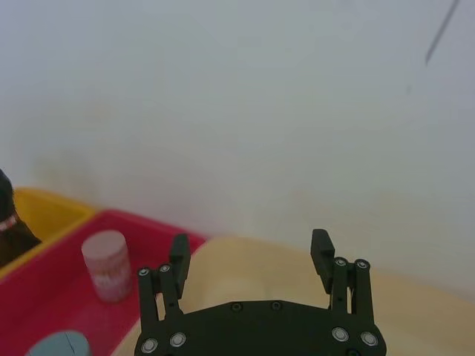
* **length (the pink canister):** 9.0 cm
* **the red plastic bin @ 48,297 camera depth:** 36.6 cm
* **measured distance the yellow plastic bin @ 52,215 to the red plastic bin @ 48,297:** 14.7 cm
